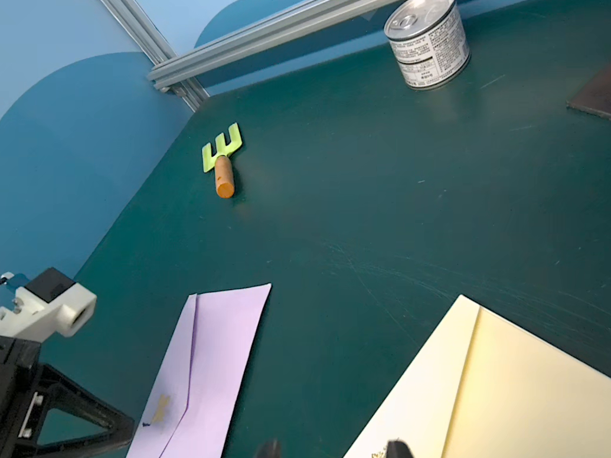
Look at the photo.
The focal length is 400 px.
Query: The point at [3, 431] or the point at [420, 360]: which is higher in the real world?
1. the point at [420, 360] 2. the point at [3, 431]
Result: 2. the point at [3, 431]
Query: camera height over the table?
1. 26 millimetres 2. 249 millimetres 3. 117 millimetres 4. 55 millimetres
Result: 2. 249 millimetres
